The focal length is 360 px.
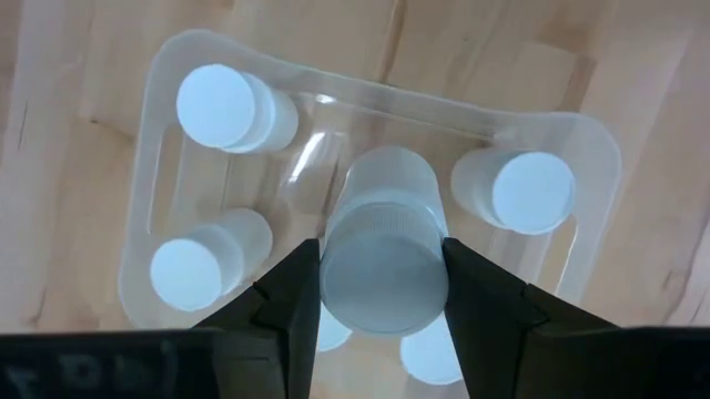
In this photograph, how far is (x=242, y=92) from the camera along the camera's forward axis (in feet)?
0.505

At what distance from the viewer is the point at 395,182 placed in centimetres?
11.4

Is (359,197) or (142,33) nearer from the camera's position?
(359,197)

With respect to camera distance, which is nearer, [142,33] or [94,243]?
[142,33]

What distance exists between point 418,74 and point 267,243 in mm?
140

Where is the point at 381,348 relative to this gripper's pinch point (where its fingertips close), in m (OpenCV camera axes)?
(0.009, 0.083, 0.136)

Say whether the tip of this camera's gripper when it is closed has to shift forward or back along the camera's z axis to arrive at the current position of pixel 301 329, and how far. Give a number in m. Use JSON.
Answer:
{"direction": "back", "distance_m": 0.035}

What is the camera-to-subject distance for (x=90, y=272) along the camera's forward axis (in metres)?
0.253

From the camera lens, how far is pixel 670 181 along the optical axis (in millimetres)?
217

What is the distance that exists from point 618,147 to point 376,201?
192 millimetres

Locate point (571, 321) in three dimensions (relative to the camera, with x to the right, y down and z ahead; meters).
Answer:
(0.038, 0.021, 0.062)

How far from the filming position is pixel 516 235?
22.8 centimetres

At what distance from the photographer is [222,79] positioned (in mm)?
154

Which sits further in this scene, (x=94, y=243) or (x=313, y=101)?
(x=94, y=243)

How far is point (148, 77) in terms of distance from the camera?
0.764 ft

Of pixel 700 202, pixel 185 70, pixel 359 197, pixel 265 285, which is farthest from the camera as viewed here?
pixel 700 202

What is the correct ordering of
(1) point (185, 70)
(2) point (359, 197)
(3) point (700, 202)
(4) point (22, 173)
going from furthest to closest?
1. (4) point (22, 173)
2. (3) point (700, 202)
3. (1) point (185, 70)
4. (2) point (359, 197)

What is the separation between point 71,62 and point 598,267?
36.5cm

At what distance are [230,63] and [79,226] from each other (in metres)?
0.156

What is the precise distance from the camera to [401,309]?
0.097 metres

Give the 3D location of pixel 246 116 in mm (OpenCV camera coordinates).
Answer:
(-45, -35, 156)

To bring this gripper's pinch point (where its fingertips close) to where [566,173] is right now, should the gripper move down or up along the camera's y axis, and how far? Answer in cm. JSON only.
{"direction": "up", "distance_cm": 2.9}

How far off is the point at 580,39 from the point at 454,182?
0.112m

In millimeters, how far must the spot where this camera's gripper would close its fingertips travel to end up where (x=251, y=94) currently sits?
94

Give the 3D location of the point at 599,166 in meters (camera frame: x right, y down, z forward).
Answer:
(0.152, -0.020, 0.219)

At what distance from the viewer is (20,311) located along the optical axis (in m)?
0.261

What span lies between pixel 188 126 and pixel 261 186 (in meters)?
0.083
